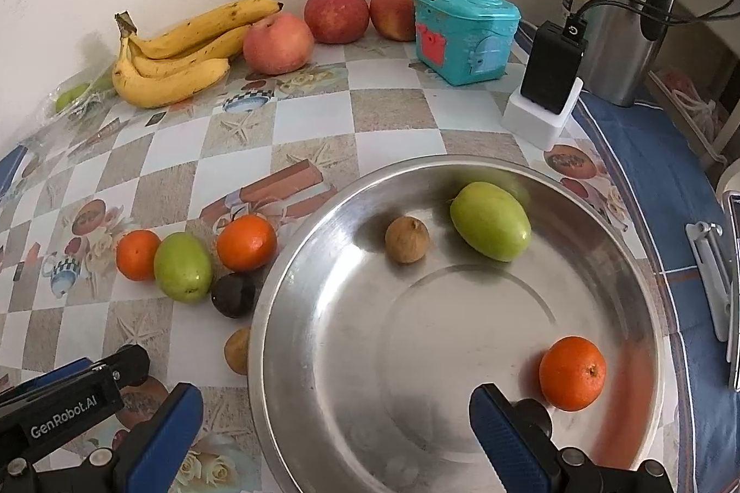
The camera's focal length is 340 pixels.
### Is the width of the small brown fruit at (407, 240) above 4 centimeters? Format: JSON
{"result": false}

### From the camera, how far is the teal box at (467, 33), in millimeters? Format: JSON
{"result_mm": 194}

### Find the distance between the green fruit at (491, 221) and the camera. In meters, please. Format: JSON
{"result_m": 0.163}

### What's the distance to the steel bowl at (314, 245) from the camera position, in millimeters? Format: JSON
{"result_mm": 178}

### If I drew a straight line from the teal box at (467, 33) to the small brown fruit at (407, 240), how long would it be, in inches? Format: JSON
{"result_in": 7.6}

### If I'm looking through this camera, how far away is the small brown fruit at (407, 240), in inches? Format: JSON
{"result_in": 7.0}

